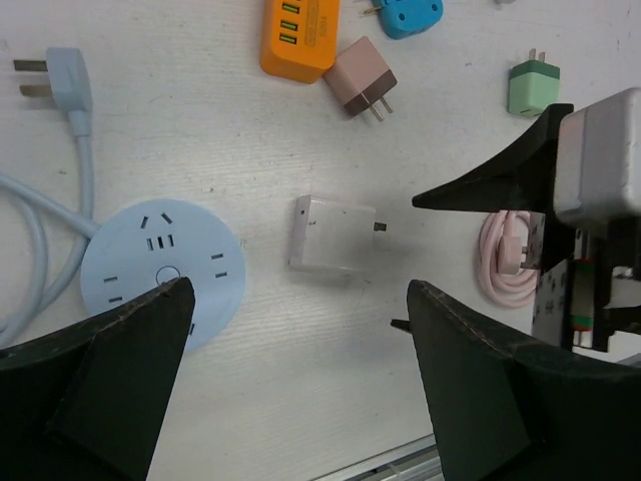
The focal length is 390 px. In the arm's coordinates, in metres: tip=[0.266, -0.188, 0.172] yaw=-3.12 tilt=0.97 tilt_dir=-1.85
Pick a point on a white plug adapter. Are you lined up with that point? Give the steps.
White plug adapter: at (333, 235)
Spot straight below the gripper: (232, 272)
Offset right in the picture ≈ 0.076 m
Offset up in the picture ≈ 0.025 m
Picture right, in the arm's axes = (cos(yaw), sin(yaw)) = (cos(-3.12), sin(-3.12)) = (-1.000, -0.022)
Picture up, in the arm's axes = (-sin(yaw), cos(yaw)) = (0.022, -1.000)
Move = offset right × picture right + offset up × picture up = 0.076 × (-1.000, -0.022) + 0.025 × (0.022, -1.000) = (-0.075, -0.027) m
New position = tip + move = (0.266, -0.188) + (-0.075, -0.027) = (0.191, -0.215) m
Distance to move = √((-0.075)² + (-0.027)²) = 0.080 m
Lined up (within 0.02 m)? 0.080 ≥ 0.02, so no
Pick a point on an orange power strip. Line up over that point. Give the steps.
Orange power strip: at (301, 27)
Spot straight below the gripper: (232, 272)
Offset right in the picture ≈ 0.047 m
Offset up in the picture ≈ 0.172 m
Picture right, in the arm's axes = (cos(yaw), sin(yaw)) = (cos(-3.12), sin(-3.12)) = (-1.000, -0.022)
Picture up, in the arm's axes = (-sin(yaw), cos(yaw)) = (0.022, -1.000)
Move = offset right × picture right + offset up × picture up = 0.047 × (-1.000, -0.022) + 0.172 × (0.022, -1.000) = (-0.043, -0.173) m
New position = tip + move = (0.266, -0.188) + (-0.043, -0.173) = (0.223, -0.361) m
Distance to move = √((-0.043)² + (-0.173)²) = 0.178 m
Lined up to begin with (within 0.02 m)? 0.178 ≥ 0.02, so no
